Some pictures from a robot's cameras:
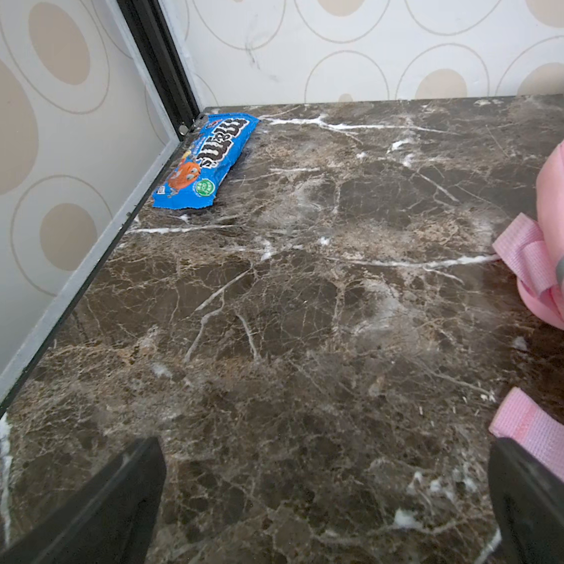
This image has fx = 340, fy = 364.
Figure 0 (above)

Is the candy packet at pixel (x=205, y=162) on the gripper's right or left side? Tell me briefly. Left, judging by the image.
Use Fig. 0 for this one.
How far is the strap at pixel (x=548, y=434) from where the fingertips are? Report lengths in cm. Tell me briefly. About 12 cm from the strap at pixel (x=548, y=434).
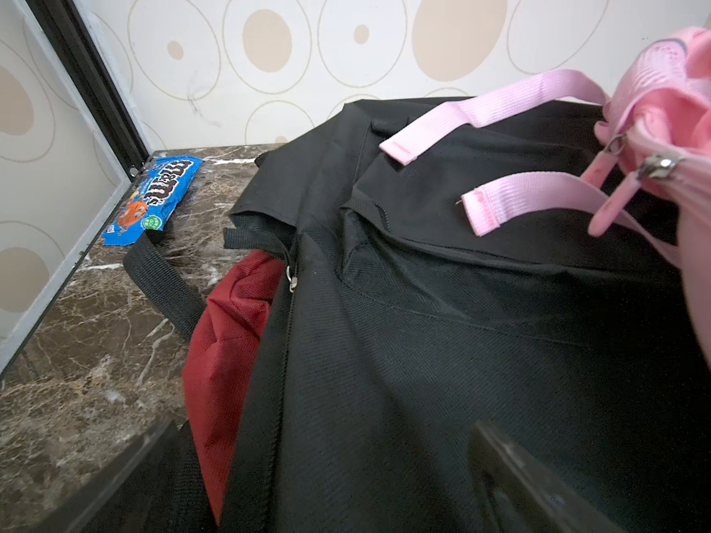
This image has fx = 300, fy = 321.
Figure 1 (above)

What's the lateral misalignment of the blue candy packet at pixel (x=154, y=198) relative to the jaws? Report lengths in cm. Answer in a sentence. It's 17 cm to the left.
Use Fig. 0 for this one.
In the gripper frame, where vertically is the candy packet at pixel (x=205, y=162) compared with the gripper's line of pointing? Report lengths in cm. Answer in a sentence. I'd say 3 cm up.
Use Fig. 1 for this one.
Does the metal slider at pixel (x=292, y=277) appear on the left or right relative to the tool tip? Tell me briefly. Left for the metal slider at pixel (x=292, y=277).
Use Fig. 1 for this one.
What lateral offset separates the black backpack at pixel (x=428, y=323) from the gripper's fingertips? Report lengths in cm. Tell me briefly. 5 cm to the right, roughly.
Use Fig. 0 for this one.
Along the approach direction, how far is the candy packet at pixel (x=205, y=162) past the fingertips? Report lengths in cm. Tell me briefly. 24 cm.
